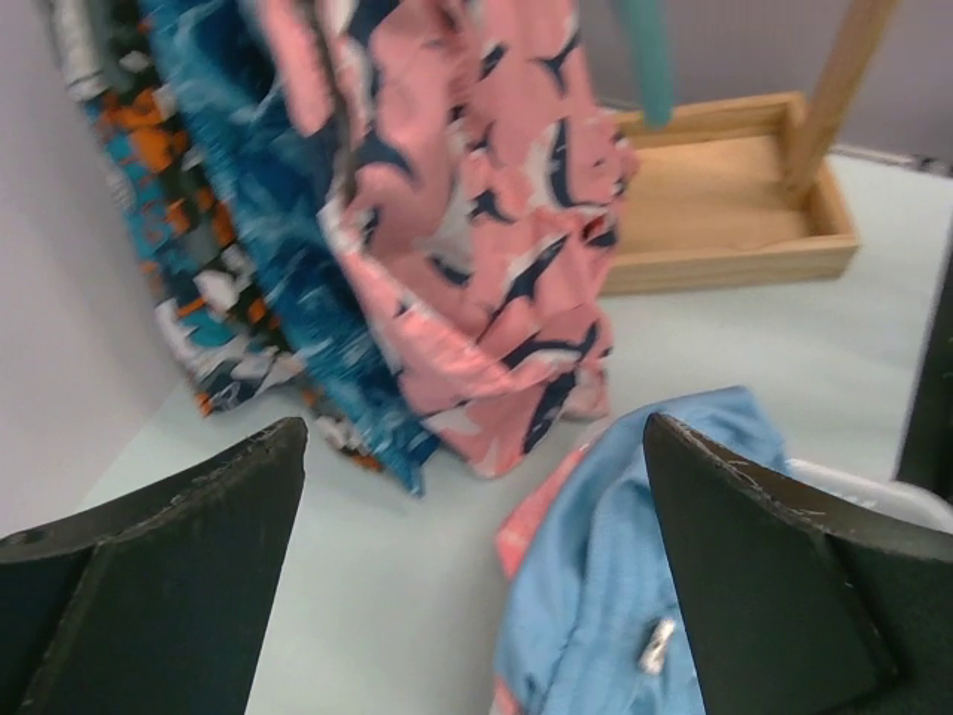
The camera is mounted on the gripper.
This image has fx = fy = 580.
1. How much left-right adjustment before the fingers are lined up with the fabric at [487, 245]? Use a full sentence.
In the left-right direction, the fabric at [487, 245] is displaced from the claw by 0.9 cm right.
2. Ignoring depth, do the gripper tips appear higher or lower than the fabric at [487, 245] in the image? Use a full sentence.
In the image, the gripper tips appear lower than the fabric at [487, 245].
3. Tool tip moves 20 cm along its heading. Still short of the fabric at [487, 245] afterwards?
Yes.
